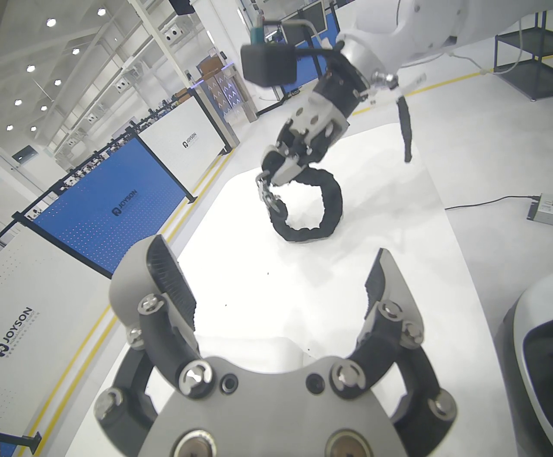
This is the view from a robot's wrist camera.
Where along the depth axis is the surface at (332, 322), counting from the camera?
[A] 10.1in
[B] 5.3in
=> A
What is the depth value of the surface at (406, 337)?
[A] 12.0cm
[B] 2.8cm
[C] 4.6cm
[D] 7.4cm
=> D
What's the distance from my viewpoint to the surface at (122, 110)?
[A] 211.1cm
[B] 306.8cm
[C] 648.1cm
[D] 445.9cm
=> D
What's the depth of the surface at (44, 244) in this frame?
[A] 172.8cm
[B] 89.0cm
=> A
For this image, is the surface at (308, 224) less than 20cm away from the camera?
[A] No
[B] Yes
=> A
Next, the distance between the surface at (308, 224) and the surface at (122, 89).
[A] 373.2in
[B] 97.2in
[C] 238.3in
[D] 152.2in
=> C
